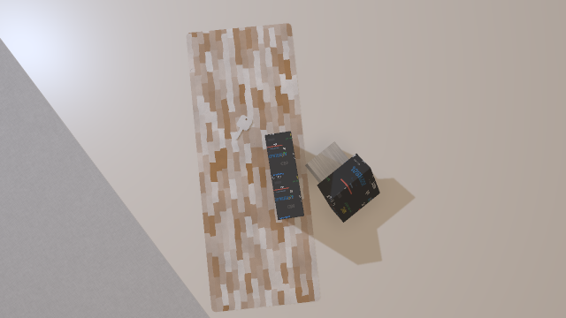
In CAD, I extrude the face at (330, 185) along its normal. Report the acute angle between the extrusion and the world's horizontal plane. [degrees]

60°

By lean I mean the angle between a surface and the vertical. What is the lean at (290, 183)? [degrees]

90°

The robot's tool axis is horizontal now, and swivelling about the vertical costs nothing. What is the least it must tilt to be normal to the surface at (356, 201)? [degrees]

30°

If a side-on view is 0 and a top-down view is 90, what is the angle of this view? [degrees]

86°

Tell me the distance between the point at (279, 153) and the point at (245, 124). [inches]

8.4 inches

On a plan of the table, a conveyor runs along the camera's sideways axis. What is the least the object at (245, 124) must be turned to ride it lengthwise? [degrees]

60°

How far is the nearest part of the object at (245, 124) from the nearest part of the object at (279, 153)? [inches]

2.0 inches

